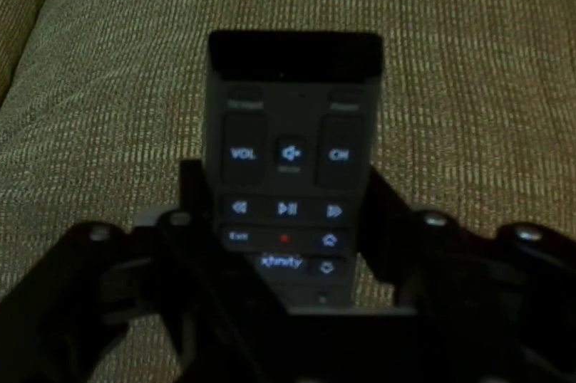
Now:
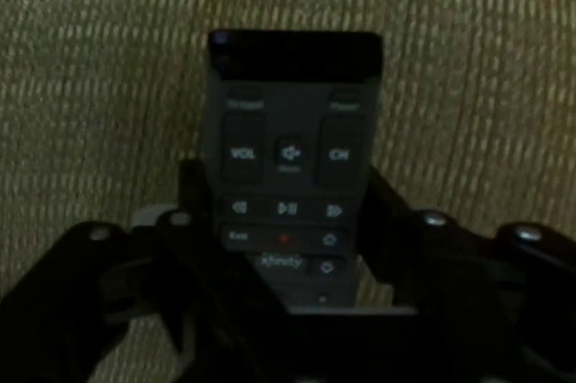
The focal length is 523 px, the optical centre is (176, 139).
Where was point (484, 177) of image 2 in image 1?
hidden
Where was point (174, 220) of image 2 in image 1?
on the gripper
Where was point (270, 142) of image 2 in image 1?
moved
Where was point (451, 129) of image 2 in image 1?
hidden
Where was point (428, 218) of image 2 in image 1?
on the gripper
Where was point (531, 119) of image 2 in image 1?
hidden
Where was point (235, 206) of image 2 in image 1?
moved
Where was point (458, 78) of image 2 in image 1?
hidden
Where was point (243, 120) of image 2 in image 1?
moved
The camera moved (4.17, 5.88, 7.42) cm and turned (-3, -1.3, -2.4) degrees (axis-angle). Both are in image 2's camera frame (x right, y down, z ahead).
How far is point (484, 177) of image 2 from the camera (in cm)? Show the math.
In image 1: hidden, so can't triangulate
Depth by eye ~ 17.6 cm
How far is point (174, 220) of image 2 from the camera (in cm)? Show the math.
In image 1: it moves with the camera, so can't triangulate
Depth by eye ~ 12.5 cm
